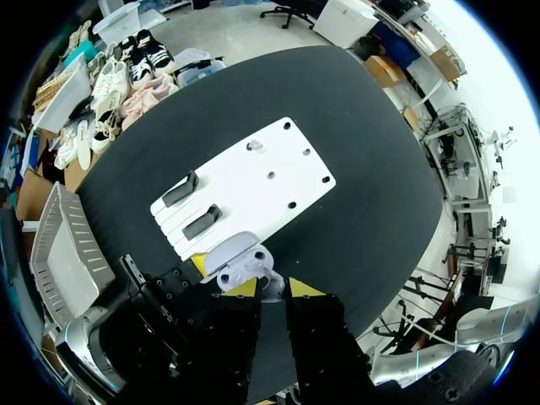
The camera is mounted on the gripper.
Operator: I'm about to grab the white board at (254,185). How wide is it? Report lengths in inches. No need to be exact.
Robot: I'd say 6in.
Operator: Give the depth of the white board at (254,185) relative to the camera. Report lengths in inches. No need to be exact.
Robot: I'd say 11in.
